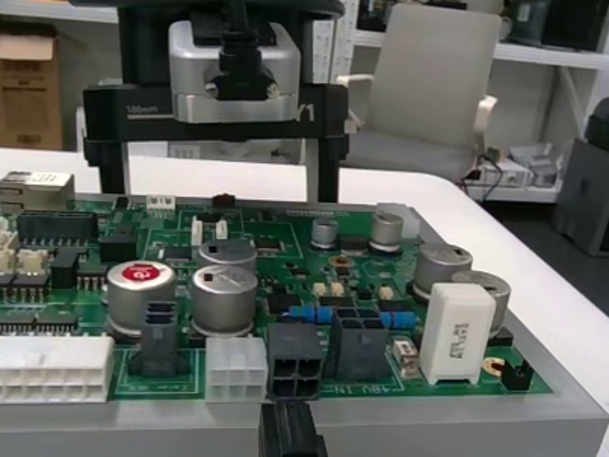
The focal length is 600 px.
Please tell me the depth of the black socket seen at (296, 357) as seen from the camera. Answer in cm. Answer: 13.3 centimetres
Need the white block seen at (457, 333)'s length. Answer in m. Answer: 0.025 metres
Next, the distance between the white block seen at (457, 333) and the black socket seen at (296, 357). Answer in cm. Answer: 4.0 centimetres
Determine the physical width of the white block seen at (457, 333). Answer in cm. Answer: 1.6 centimetres
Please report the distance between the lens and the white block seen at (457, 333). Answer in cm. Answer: 14.4 centimetres
